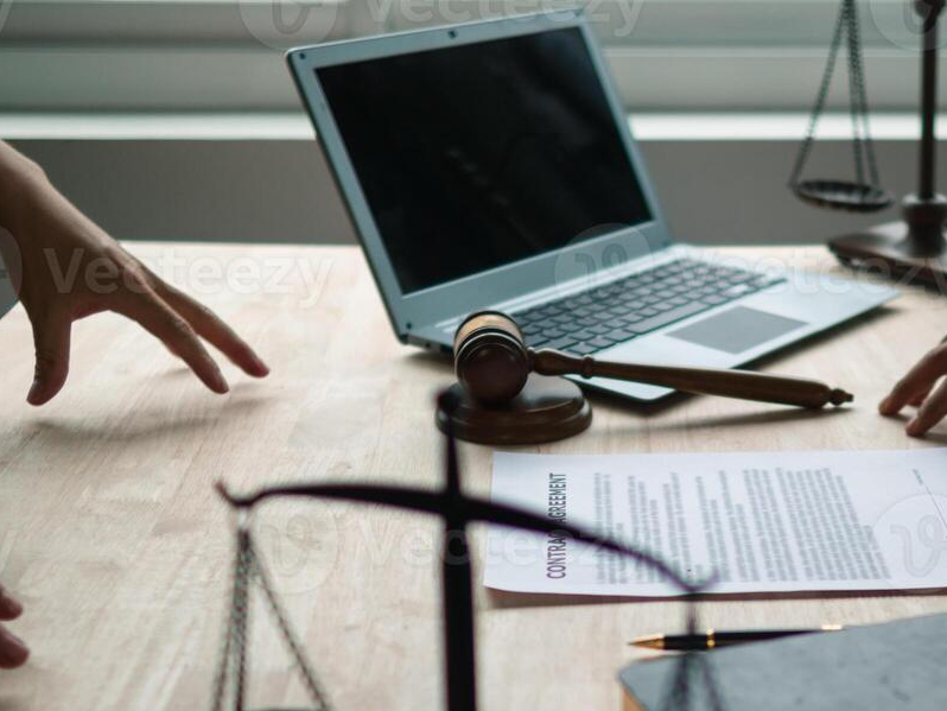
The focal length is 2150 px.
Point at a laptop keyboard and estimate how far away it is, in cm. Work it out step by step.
Position in the image: (634, 304)
Edges: (522, 335), (777, 275)
Span in pixels = √((777 − 522)² + (335 − 275)²) = 262 px
Physical span ≈ 17.2 cm
Distance from the camera = focal length × physical span ÷ span in pixels = 2150 × 17.2 ÷ 262 = 141.1 cm
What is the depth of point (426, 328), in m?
1.349
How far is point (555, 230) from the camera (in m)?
1.444
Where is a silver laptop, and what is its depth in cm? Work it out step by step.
Position in the image: (533, 201)
Edges: (287, 55), (794, 342)
Span in pixels = √((794 − 287)² + (342 − 55)²) = 583 px
Physical span ≈ 38.0 cm
Distance from the camera = focal length × physical span ÷ span in pixels = 2150 × 38.0 ÷ 583 = 140.1 cm
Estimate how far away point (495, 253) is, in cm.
139.6
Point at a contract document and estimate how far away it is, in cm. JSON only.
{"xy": [764, 524], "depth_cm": 112.5}
